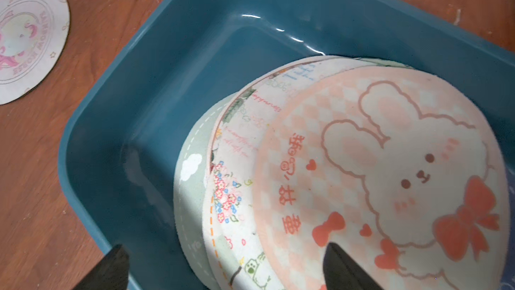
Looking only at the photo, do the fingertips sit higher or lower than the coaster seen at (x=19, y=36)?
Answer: lower
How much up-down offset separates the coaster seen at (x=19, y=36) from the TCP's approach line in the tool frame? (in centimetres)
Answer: up 4.2 centimetres
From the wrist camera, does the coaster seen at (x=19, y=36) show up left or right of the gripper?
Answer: left
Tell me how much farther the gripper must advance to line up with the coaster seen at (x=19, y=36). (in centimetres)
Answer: 27.2 centimetres
